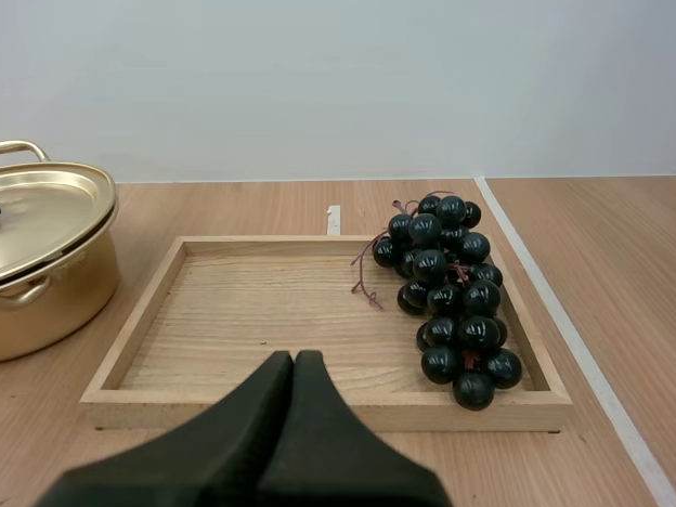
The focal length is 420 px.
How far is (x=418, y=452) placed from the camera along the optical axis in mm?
220

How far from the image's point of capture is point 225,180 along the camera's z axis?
48.5 cm

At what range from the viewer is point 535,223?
39.9 centimetres

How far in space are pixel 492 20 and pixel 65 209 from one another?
1.283ft

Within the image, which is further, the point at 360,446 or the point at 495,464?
the point at 495,464

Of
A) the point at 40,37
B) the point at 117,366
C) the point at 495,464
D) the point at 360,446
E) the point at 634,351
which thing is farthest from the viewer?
the point at 40,37

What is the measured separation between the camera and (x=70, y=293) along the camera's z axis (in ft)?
0.908

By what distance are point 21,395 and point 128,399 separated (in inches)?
3.40

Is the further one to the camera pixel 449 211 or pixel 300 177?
pixel 300 177

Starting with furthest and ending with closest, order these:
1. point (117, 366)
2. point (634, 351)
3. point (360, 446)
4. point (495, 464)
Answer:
point (634, 351), point (117, 366), point (495, 464), point (360, 446)

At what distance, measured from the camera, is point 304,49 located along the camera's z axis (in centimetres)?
40.0

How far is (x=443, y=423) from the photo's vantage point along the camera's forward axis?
225 mm

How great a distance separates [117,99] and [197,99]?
83 millimetres

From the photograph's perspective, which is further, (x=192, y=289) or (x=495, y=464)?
(x=192, y=289)

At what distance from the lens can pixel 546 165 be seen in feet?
1.540

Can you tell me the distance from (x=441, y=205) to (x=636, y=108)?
0.988ft

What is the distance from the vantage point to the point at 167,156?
1.535 feet

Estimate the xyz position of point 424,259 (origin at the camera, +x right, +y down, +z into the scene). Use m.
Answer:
(0.052, 0.004, 0.252)

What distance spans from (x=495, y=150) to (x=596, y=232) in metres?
0.137

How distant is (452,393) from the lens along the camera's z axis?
0.221 m

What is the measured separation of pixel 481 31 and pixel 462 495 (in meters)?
0.382

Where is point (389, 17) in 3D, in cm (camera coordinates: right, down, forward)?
(4.7, -21.6, 38.2)

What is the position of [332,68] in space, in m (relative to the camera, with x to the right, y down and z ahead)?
(-0.006, -0.181, 0.410)
